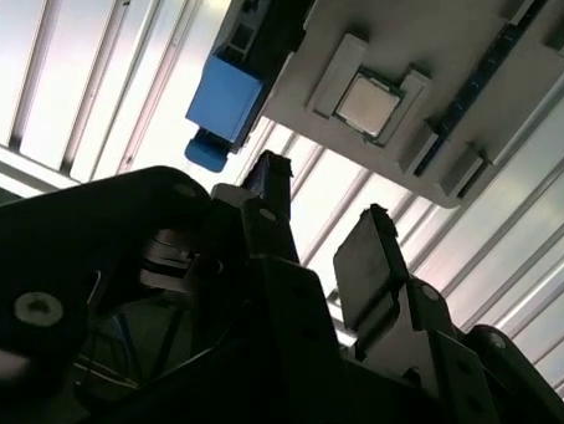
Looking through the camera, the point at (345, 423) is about 2.8 inches away.
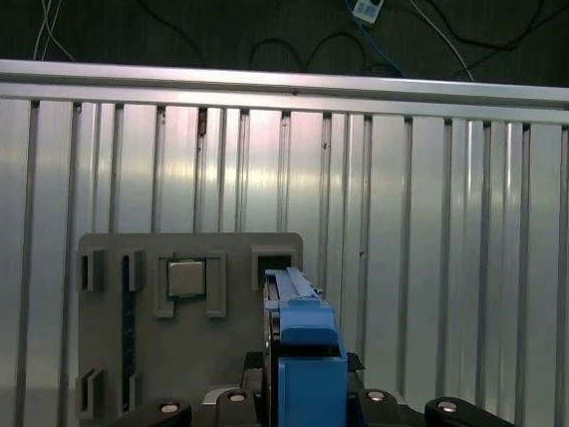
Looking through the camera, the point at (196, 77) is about 14.8 inches away.
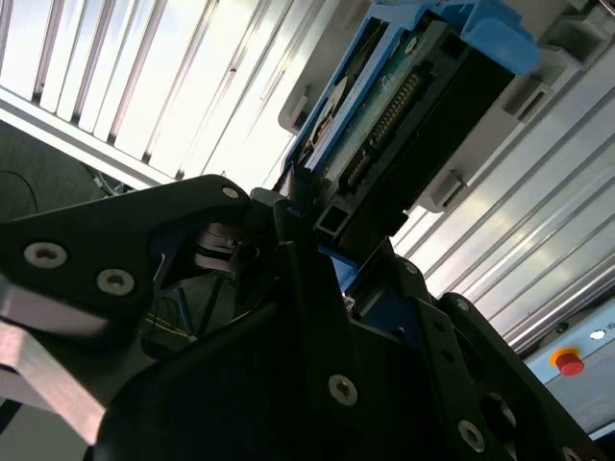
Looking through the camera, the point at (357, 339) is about 3.6 inches away.
